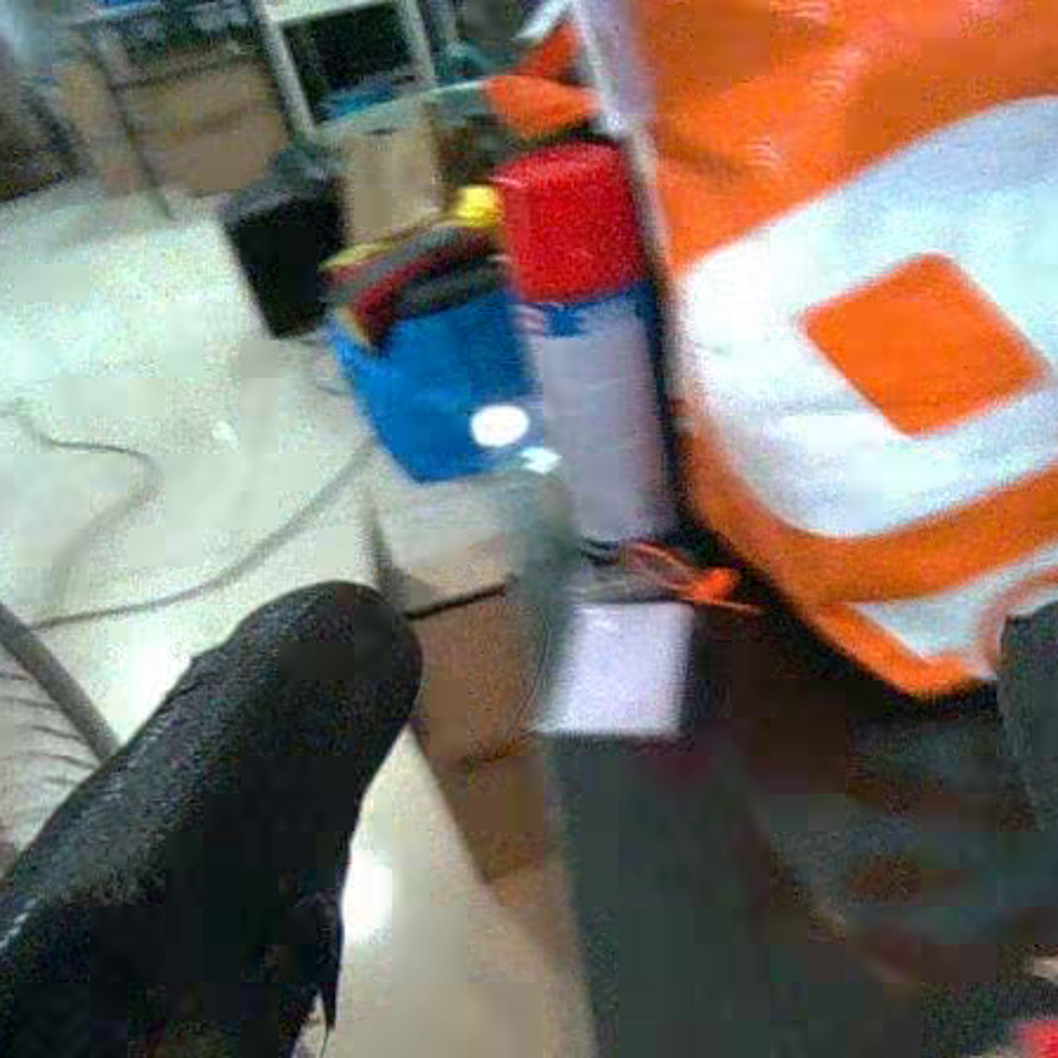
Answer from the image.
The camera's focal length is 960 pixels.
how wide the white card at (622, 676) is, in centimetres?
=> ~6.6 cm
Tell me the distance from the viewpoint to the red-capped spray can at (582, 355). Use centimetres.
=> ~43.3 cm
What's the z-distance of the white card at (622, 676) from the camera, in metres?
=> ~0.439 m
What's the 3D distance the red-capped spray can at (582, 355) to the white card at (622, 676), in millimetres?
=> ~147 mm
